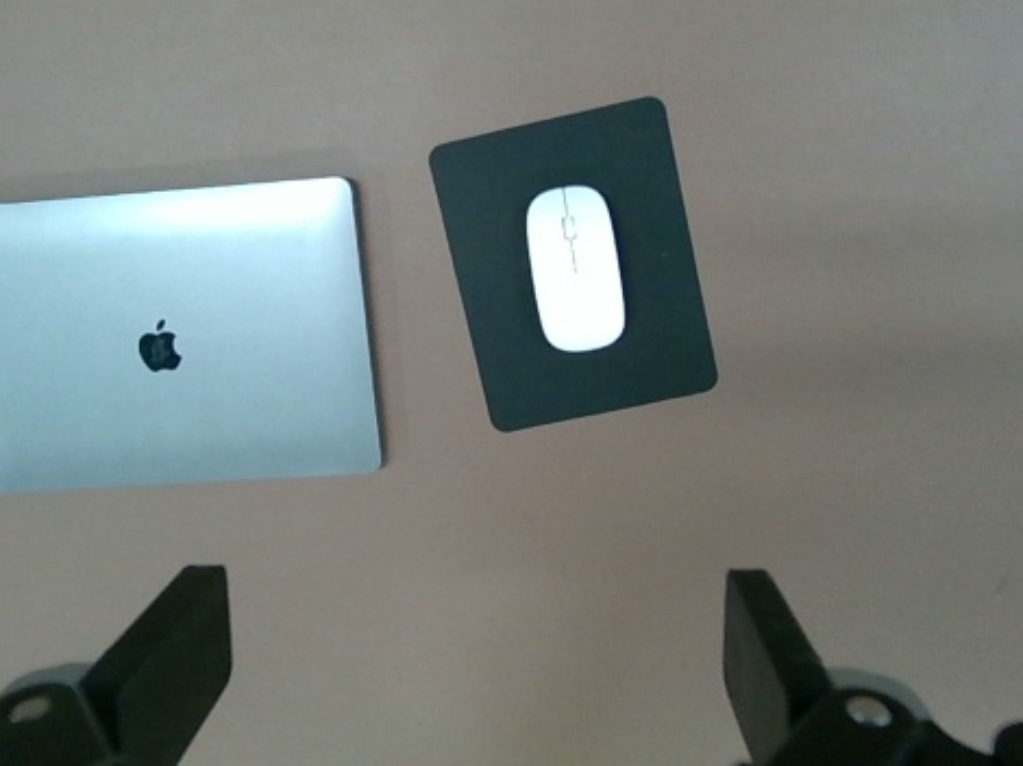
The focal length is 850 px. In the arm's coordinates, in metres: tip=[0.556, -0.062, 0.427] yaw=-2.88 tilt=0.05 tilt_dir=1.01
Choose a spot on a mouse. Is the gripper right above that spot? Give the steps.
Mouse: pixel (573, 253)
Going straight down, the gripper lands at: (537, 312)
Offset right in the picture ≈ 0.025 m
Offset up in the picture ≈ 0.039 m
Picture right, in the arm's axes = (cos(yaw), sin(yaw)) = (cos(-2.88), sin(-2.88)) = (-0.966, -0.259)
Picture up, in the arm's axes = (-sin(yaw), cos(yaw)) = (0.259, -0.966)
Move = offset right · picture right + offset up · picture up = 0.025 · (-0.966, -0.259) + 0.039 · (0.259, -0.966) = (-0.014, -0.044) m
New position = tip + move = (0.556, -0.062) + (-0.014, -0.044) = (0.542, -0.106) m
Distance to move = √((-0.014)² + (-0.044)²) = 0.046 m
Lined up (within 0.02 m)? 0.046 ≥ 0.02, so no
